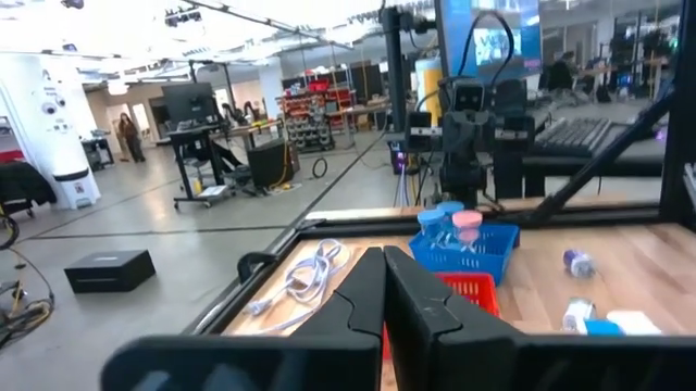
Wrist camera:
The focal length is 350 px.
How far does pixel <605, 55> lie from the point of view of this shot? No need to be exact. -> 415 centimetres.
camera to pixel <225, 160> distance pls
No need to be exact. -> 482 centimetres.
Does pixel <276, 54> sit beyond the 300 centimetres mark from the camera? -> Yes.
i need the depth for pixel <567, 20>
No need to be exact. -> 404 centimetres.
